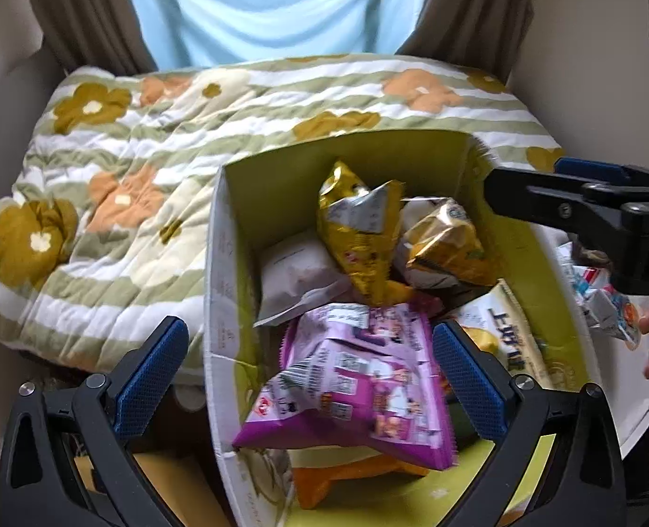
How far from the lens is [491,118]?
874 millimetres

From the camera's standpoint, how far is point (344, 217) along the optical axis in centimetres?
21.4

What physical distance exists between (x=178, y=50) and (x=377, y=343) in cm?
142.3

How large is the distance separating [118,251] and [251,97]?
668 millimetres

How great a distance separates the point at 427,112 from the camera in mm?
867

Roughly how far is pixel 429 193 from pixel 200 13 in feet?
4.133

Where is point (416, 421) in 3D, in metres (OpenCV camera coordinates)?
(0.051, 0.088, 0.138)

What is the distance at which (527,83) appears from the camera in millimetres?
885

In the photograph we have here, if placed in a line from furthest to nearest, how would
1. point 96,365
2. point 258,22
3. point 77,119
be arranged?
point 258,22
point 77,119
point 96,365

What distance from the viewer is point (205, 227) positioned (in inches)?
23.62

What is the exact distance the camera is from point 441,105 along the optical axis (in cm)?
88.7

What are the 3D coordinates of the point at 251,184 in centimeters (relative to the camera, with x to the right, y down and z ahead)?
(-6.5, -7.1, 24.7)

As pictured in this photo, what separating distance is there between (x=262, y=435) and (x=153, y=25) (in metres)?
1.453

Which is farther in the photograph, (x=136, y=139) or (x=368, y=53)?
(x=368, y=53)

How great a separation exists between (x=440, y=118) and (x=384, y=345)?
94.2 centimetres

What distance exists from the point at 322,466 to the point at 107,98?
124.9 cm

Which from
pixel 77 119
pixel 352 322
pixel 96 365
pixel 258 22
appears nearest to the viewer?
pixel 352 322

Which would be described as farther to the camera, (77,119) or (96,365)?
(77,119)

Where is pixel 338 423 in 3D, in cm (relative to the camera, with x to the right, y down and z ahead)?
(0.9, 9.0, 14.4)

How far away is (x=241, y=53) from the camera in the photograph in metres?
0.997

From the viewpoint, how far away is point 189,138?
759 mm

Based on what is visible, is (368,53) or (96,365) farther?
(368,53)

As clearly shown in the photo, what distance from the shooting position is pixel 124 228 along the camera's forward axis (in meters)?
0.576
